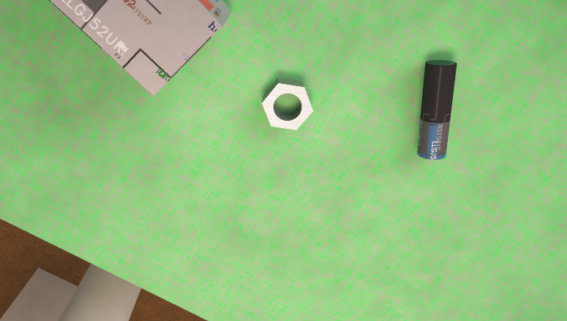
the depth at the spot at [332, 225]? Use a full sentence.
The distance between the lens and the spot at [332, 225] is 39.1 centimeters.
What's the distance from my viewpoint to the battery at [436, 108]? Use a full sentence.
Seen from the camera, the battery at [436, 108] lies at a depth of 33.1 centimeters.
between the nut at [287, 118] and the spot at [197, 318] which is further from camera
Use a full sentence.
Of the two, the nut at [287, 118] and the spot at [197, 318], the farther is the spot at [197, 318].
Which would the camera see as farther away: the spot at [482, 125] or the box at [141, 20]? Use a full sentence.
Comparing the box at [141, 20] and the spot at [482, 125], the more distant object is the spot at [482, 125].
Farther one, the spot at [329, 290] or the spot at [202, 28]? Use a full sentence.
Of the pair the spot at [329, 290] and the spot at [202, 28], the one farther out is the spot at [329, 290].
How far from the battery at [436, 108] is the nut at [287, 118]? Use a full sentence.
In the real scene, the nut at [287, 118] and the battery at [436, 108] are separated by 10.6 centimeters, point to point.
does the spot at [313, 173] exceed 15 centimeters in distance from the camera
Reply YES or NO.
YES
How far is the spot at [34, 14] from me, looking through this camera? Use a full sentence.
The spot at [34, 14] lies at roughly 31.7 centimeters from the camera.
